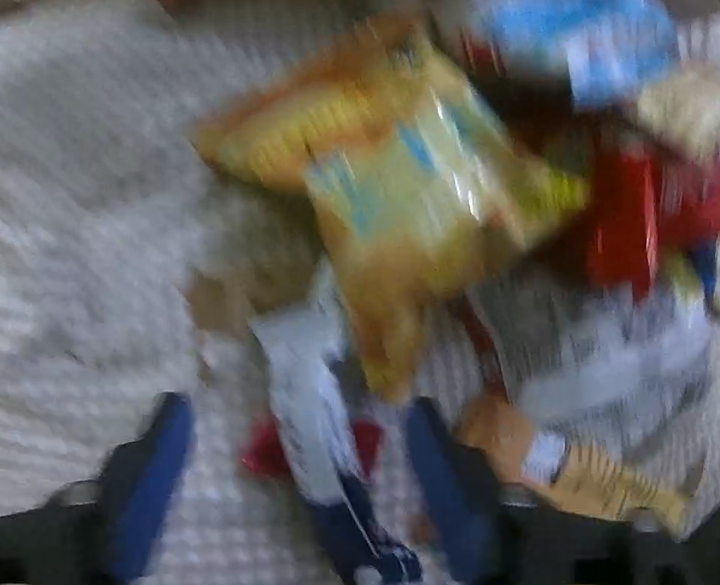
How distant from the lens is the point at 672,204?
4.38 inches

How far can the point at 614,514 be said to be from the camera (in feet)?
0.423

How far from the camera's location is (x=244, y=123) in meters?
0.128

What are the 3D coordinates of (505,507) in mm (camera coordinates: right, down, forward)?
(28, 40, 77)

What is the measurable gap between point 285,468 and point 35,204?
0.117 meters

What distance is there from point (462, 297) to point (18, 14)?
0.202 meters

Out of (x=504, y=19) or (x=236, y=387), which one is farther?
(x=236, y=387)

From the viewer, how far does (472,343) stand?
16.3cm

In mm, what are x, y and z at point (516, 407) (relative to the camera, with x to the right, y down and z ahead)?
(57, 41, 156)

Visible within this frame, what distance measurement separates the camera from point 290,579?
0.397ft

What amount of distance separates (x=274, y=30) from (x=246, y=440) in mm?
142

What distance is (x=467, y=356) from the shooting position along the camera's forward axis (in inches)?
6.35

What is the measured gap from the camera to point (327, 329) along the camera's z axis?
118 mm

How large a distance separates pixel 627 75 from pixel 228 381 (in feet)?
0.485

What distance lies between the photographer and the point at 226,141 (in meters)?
0.130

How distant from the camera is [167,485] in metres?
0.087

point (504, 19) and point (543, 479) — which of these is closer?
point (504, 19)

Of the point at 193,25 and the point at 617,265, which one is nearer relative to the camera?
the point at 617,265

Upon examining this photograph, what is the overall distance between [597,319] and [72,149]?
18.0cm

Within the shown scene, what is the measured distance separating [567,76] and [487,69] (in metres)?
0.031

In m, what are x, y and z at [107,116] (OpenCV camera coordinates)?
(-0.079, -0.057, 0.123)
